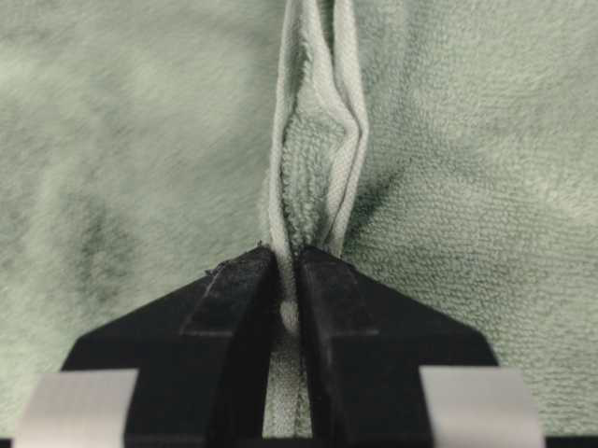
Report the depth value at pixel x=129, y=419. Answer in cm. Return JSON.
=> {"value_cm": 7.7}
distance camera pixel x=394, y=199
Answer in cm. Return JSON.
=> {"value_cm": 17.0}
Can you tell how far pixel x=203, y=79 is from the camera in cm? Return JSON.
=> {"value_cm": 18.3}
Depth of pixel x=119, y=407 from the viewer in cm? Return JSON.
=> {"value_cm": 7.6}
